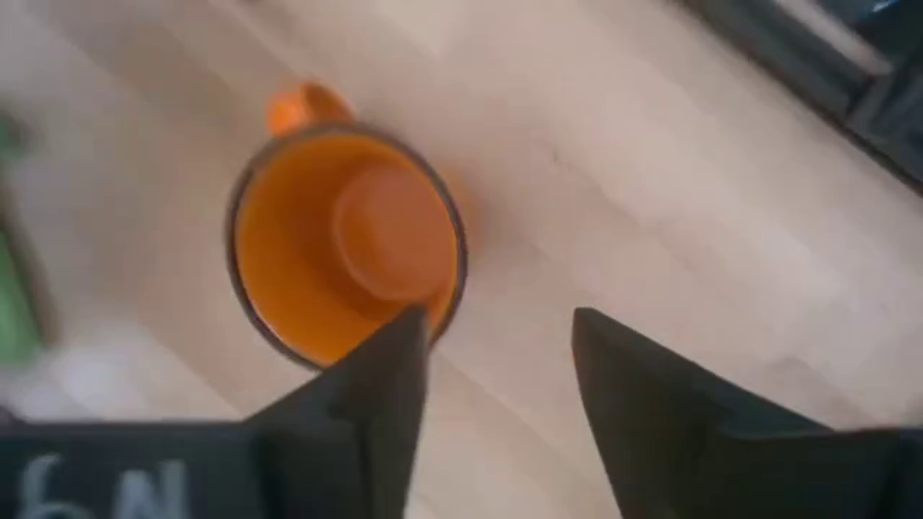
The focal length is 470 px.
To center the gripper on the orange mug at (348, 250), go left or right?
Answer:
left
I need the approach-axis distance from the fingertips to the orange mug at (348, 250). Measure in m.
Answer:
about 0.186 m
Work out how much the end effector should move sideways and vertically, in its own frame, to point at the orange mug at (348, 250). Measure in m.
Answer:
left 0.083 m / down 0.044 m
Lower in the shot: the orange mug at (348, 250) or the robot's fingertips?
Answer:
the robot's fingertips
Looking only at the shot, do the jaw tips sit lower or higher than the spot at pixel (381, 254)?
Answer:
lower
